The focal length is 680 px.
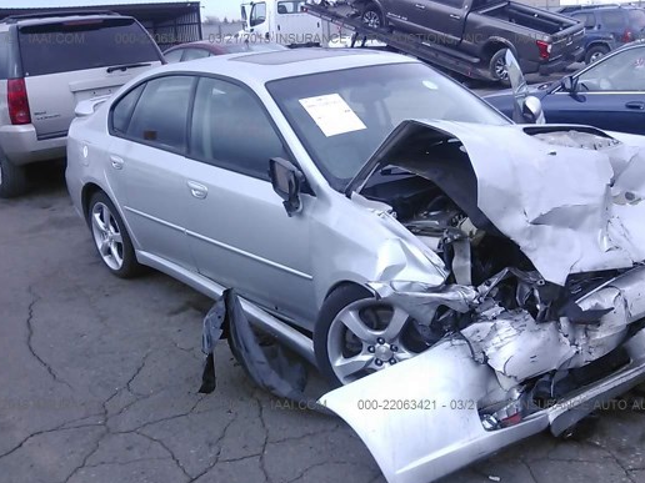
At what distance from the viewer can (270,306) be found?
374cm

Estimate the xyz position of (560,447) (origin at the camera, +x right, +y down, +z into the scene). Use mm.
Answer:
(1046, 906, 2930)

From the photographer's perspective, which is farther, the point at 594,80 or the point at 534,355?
the point at 594,80

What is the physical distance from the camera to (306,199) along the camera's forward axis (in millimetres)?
3329

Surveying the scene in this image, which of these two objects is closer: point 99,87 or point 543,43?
point 99,87

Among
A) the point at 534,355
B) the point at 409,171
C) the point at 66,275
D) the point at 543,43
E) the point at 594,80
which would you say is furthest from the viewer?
the point at 543,43

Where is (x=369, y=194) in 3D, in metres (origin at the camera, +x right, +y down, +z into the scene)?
(0.23, -0.23, 3.35)

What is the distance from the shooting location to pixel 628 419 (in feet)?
10.1

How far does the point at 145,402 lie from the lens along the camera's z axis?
3563 millimetres

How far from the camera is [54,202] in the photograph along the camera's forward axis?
7.71 m

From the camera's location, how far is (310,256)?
331cm

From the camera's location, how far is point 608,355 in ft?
9.79

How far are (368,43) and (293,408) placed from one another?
1350 centimetres

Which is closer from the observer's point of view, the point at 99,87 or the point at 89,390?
the point at 89,390

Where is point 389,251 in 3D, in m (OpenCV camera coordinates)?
(0.29, 0.04, 2.89)

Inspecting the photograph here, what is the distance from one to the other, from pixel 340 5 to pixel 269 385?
47.1 feet

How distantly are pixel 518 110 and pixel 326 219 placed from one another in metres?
2.17

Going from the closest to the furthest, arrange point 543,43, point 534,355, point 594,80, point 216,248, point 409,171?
1. point 534,355
2. point 409,171
3. point 216,248
4. point 594,80
5. point 543,43

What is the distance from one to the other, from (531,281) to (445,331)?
1.35 ft

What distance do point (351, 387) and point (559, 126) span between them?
1.70m

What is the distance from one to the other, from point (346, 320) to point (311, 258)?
381mm

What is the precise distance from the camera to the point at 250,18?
72.6ft

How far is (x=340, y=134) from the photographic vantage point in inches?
140
